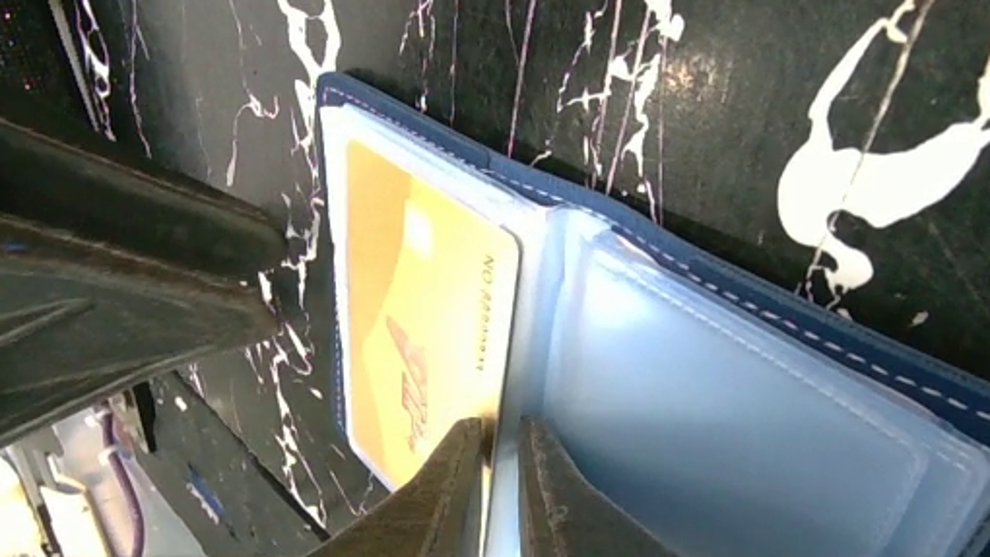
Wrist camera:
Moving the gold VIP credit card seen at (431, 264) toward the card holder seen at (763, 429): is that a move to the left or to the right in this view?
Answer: right
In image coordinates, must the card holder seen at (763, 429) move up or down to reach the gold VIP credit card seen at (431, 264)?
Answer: up
